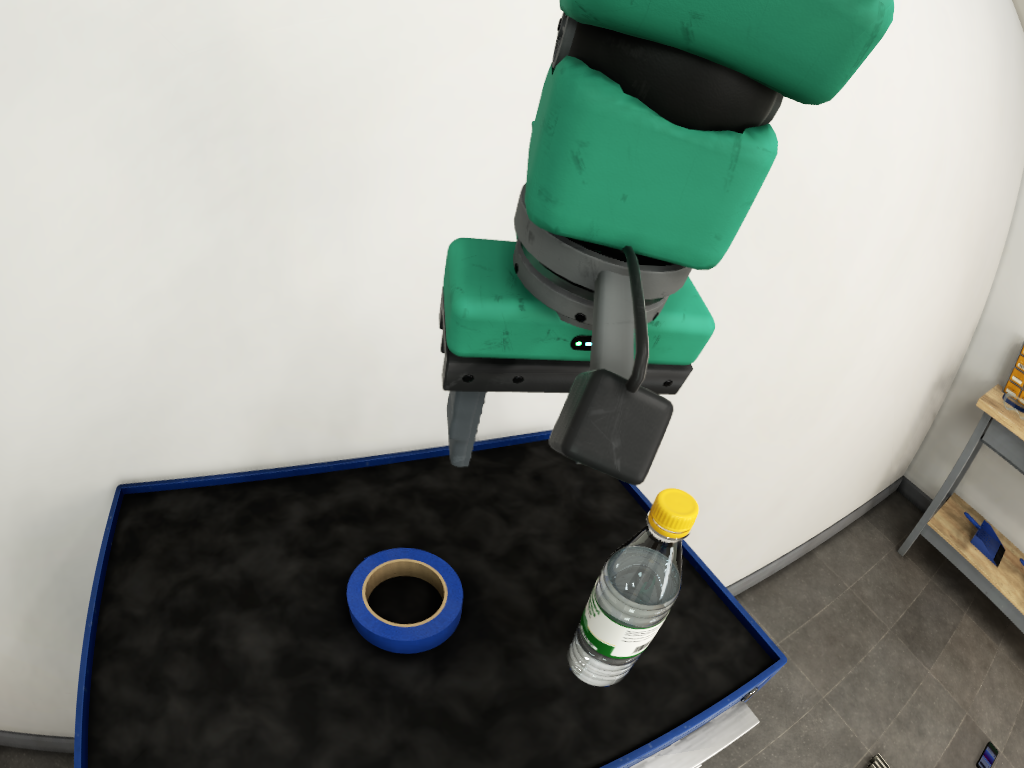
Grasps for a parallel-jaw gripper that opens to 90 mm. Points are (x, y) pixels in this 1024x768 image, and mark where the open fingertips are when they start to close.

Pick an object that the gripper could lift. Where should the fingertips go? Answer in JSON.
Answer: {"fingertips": [[338, 602], [380, 603]]}

